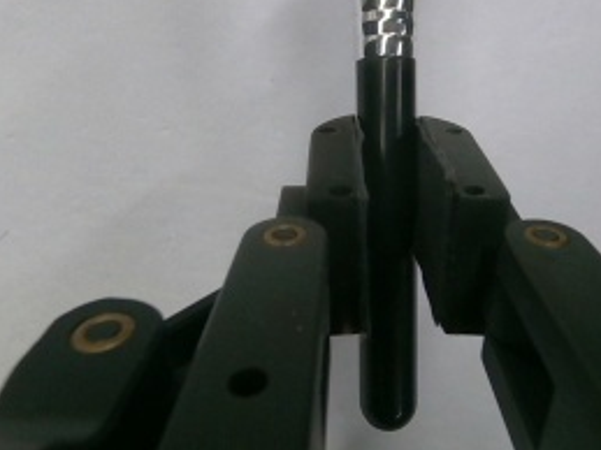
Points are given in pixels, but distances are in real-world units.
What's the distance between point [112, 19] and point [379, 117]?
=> approximately 92 millimeters
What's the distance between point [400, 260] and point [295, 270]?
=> approximately 38 millimeters
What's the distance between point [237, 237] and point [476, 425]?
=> approximately 83 millimeters
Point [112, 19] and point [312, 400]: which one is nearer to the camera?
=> point [312, 400]
